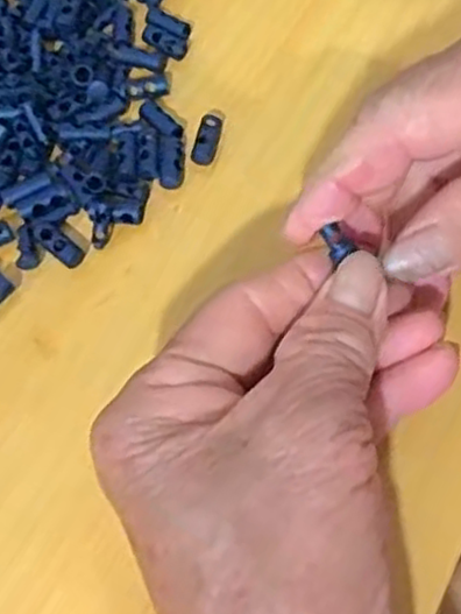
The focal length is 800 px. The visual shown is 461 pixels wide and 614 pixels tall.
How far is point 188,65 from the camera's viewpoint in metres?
0.313

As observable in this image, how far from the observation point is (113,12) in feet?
1.056

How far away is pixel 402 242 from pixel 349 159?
2.7 cm

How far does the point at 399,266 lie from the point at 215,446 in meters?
0.072

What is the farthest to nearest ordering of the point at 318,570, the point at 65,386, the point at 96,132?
the point at 96,132
the point at 65,386
the point at 318,570

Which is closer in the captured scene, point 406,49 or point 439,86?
point 439,86

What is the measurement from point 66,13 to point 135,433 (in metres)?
0.198

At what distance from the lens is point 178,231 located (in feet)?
0.924

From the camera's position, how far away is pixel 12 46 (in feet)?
1.036

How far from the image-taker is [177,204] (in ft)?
0.944

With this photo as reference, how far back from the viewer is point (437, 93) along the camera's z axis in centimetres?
19.2

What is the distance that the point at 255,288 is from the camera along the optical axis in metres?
0.212

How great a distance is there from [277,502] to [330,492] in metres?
0.011

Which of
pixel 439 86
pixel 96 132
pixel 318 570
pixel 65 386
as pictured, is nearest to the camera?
pixel 318 570

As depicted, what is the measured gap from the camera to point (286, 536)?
0.165m

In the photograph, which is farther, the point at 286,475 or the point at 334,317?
the point at 334,317

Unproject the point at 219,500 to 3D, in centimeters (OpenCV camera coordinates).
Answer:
(-0.2, 4.0, 17.2)

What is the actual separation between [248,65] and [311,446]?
0.605 feet

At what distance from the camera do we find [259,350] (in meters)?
0.207

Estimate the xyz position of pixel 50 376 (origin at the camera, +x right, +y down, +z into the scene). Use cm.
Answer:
(-5.7, 2.2, 26.3)

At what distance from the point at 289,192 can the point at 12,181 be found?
10.0 centimetres

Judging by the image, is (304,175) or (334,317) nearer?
(334,317)

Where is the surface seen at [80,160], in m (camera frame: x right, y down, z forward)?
(-0.054, -0.053, 0.290)
